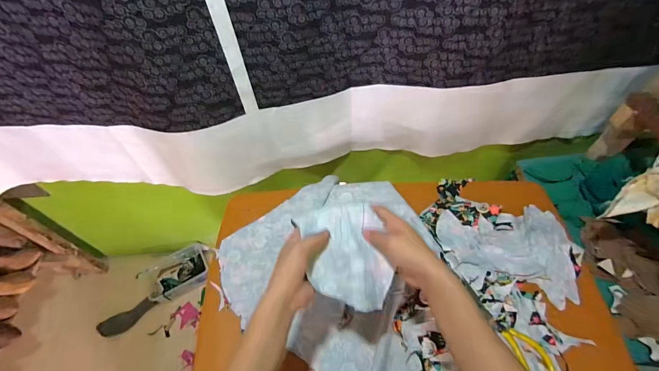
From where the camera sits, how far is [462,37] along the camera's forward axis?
25.03 inches

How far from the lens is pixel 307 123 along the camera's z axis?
2.602 feet

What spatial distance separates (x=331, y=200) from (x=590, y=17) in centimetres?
62.4

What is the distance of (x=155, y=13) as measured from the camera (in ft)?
1.694

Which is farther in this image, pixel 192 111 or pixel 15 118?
pixel 15 118

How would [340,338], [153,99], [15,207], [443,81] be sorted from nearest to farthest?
[340,338], [153,99], [443,81], [15,207]

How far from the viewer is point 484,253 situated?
0.653m

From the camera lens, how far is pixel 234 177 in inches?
34.08

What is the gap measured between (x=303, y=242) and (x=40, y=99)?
695 mm

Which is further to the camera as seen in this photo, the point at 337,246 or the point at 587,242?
the point at 587,242

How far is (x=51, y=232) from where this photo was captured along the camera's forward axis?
112.5cm

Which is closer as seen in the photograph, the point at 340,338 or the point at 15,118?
the point at 340,338

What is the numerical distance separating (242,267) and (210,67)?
396 millimetres

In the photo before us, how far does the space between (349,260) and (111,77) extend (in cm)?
56.9

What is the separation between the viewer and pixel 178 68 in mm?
597

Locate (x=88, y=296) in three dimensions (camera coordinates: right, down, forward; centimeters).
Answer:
(-101.0, 46.7, 136.5)

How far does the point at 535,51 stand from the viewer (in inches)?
26.43

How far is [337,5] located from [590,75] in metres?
0.620

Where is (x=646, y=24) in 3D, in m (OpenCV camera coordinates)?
(0.623, -0.315, 0.637)

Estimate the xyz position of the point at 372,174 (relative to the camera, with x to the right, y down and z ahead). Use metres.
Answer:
(0.137, -0.036, 1.038)

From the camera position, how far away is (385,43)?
0.663 m

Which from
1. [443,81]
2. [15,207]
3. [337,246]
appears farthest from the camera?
[15,207]

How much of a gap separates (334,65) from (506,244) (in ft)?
1.666
